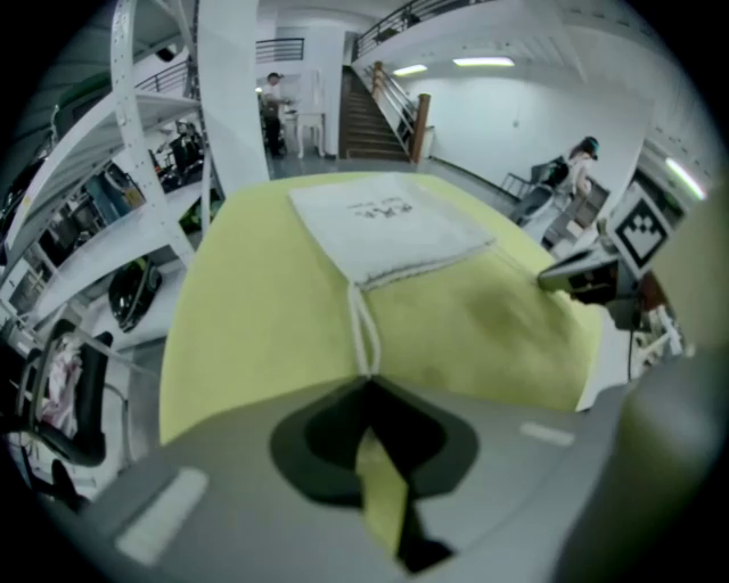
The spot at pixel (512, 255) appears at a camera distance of 23 centimetres.
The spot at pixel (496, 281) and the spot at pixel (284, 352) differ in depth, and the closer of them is the spot at pixel (284, 352).
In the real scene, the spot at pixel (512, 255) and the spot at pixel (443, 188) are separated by 29 centimetres, point to point.
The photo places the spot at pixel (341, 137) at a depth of 194 centimetres.
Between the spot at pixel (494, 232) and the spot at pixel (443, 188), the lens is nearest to the spot at pixel (494, 232).
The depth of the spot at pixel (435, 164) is 293 centimetres.
